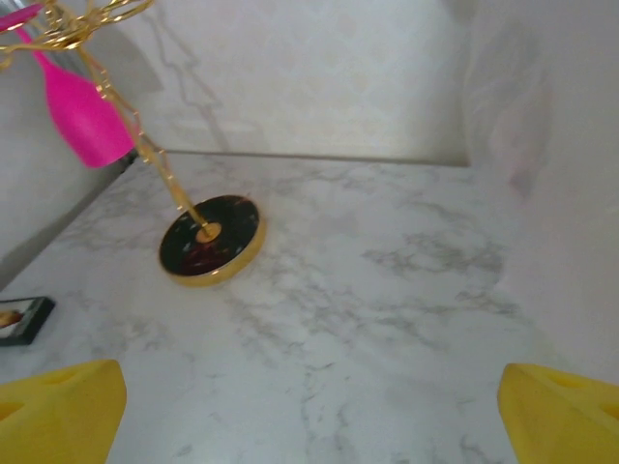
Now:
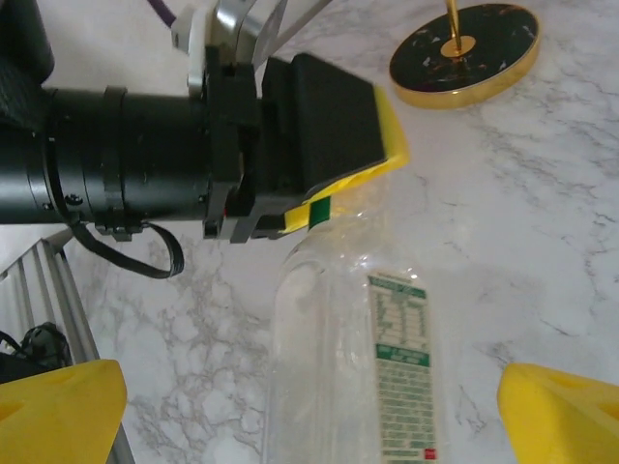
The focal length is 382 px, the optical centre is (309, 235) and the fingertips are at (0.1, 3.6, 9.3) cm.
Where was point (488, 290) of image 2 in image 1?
[242, 450]
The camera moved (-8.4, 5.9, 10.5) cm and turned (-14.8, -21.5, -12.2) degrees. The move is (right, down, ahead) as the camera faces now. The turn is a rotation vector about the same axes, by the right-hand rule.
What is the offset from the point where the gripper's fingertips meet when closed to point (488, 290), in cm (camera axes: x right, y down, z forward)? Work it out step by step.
Match in image 1: (242, 450)
Lens distortion: small
Corrected for the turn = (242, 450) rotated by (14.8, 21.5, 12.2) degrees = (356, 330)
Disparity in x = 356 − 488 = -132 px
Pixels from centre = 356 − 309 = 47 px
Depth = (focal length × move right − pixels from centre × move ahead) ÷ disparity = (382 × (-8.4) − 47 × 10.5) ÷ (-132) = (-3208.8 − 493.5) ÷ (-132) = -3702.3 ÷ (-132) = 28.0 cm
Right of the camera ≈ 13.3 cm
Down from the camera ≈ 4.1 cm
Offset = (right, down, depth) − fingertips = (13.3, 4.1, 28.0) − (0.1, 3.6, 9.3) = (13.2, 0.5, 18.7) cm
Would closing now pinch that exact spot? no
